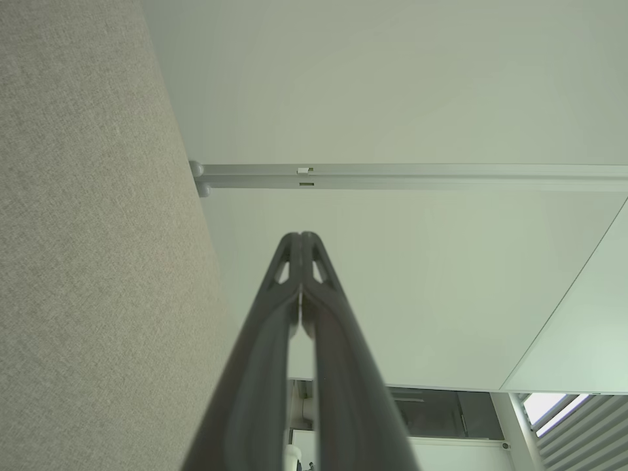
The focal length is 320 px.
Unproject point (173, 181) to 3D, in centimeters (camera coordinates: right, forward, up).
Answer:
(-15.0, 33.0, 5.8)

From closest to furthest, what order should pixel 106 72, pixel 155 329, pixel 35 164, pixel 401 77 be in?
pixel 35 164 → pixel 106 72 → pixel 155 329 → pixel 401 77

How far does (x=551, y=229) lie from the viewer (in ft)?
2.557

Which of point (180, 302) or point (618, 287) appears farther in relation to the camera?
point (618, 287)

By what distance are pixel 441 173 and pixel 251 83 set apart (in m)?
0.423

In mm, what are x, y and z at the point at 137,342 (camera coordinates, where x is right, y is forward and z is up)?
(-149, 259, -91)

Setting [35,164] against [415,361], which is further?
[415,361]

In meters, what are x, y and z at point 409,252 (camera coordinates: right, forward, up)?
(0.244, 0.848, -0.044)

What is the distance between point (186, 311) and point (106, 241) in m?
0.159

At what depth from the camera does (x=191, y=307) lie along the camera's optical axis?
1.217ft

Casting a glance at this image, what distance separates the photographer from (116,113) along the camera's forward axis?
0.755 ft

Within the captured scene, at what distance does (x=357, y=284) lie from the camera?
93.4cm

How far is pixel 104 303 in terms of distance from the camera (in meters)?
0.218

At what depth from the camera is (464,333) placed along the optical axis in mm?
1074

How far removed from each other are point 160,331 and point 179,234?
103 millimetres

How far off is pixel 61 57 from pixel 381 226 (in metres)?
0.697

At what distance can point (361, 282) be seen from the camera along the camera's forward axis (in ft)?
3.050

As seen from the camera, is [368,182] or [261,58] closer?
[261,58]

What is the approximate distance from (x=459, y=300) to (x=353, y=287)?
1.025ft

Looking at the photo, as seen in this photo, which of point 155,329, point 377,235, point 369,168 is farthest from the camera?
point 377,235

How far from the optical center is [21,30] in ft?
0.482

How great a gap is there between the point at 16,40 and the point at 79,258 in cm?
12.7

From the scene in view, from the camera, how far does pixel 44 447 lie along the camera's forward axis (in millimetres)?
171
